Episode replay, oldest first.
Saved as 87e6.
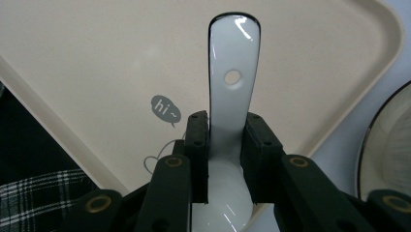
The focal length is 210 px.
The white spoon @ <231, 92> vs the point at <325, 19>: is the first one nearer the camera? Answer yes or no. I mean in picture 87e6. Yes.
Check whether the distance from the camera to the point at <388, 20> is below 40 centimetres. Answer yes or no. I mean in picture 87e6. Yes.
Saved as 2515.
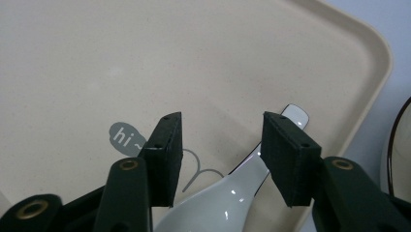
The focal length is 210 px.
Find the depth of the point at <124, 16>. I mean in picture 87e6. It's about 20.1 centimetres away.
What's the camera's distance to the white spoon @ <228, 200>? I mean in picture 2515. 12.2 centimetres, roughly.
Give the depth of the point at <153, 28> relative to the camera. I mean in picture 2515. It's roughly 17.5 centimetres from the lens.
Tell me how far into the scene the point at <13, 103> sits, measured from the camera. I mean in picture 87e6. About 20.2 centimetres from the camera.
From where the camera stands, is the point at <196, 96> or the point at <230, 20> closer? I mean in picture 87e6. The point at <230, 20> is closer.
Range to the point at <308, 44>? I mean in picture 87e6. Estimated at 17.8 centimetres.
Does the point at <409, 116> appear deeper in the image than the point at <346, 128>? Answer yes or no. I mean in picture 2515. No.
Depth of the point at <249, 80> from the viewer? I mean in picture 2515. 15.6 centimetres from the camera.
